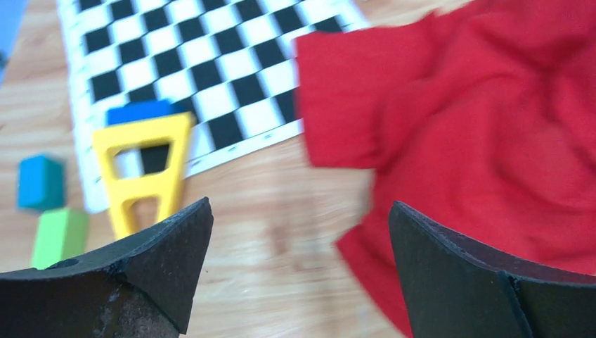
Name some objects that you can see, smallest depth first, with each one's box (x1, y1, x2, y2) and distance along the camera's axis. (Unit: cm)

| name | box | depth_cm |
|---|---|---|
| red cloth | [297, 0, 596, 337] | 23.1 |
| green block | [32, 208, 89, 270] | 26.1 |
| blue block | [17, 154, 66, 212] | 27.9 |
| yellow plastic letter A | [92, 112, 193, 240] | 28.2 |
| blue block | [107, 100, 175, 125] | 28.9 |
| black and white checkerboard | [58, 0, 368, 212] | 34.1 |

